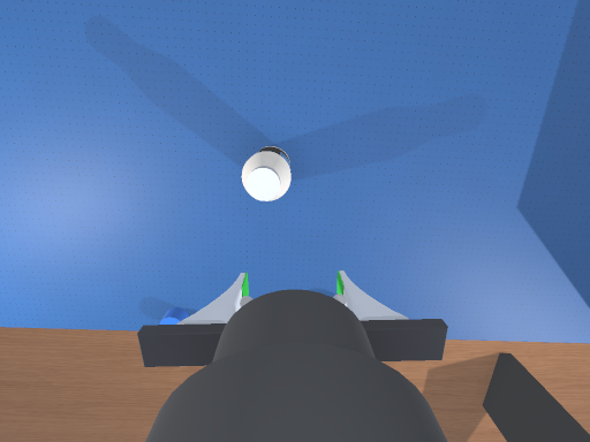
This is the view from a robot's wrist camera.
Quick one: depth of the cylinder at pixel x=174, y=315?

425 millimeters

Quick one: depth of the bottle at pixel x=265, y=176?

259 millimeters

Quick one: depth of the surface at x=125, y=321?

450 millimeters

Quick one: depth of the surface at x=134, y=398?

1332 millimeters

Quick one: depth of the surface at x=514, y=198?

400 millimeters

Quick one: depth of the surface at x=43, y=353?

1245 millimeters

